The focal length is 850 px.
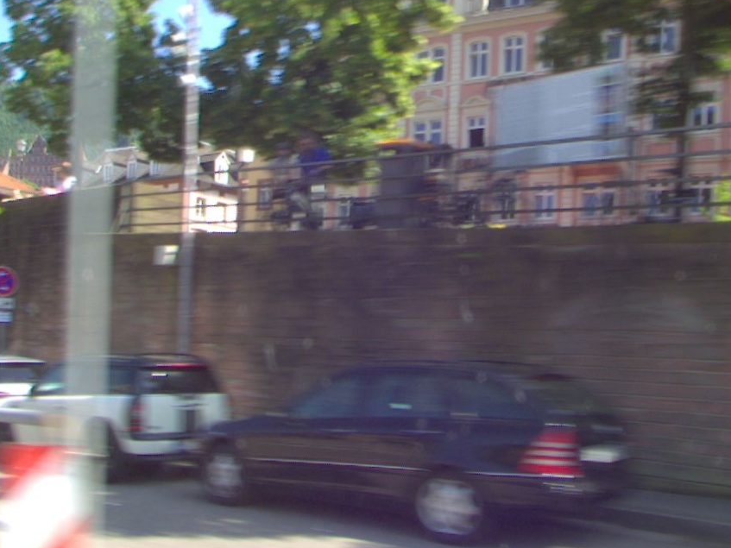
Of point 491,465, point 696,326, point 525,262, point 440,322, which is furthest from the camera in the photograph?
point 440,322

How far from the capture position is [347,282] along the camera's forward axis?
11.6 m

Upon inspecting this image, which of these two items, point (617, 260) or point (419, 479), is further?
point (617, 260)

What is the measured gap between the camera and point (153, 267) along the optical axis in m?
14.7

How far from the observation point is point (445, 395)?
8.04 m

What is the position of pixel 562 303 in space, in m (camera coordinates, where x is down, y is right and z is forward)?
(0.33, 2.24, 9.54)

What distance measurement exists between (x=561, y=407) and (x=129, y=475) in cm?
601

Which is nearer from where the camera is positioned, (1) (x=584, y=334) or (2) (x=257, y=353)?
(1) (x=584, y=334)

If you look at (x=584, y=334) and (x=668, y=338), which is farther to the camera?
(x=584, y=334)

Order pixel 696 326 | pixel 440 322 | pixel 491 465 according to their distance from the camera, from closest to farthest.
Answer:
1. pixel 491 465
2. pixel 696 326
3. pixel 440 322

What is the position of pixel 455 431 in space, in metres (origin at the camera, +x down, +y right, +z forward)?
(1.22, 0.73, 6.72)

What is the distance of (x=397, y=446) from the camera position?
22.8ft

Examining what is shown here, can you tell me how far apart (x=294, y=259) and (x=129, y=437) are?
380cm

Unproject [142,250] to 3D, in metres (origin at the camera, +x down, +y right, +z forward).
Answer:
(-0.37, -3.84, 14.89)

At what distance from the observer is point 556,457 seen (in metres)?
6.22

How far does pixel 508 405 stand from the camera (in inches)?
288

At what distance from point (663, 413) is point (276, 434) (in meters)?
3.99

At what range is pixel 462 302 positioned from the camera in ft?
34.2

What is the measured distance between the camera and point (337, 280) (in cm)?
1180

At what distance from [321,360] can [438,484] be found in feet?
17.4

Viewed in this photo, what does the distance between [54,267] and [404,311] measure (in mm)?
9575

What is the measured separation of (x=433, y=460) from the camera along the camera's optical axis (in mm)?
6789

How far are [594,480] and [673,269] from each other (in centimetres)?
313
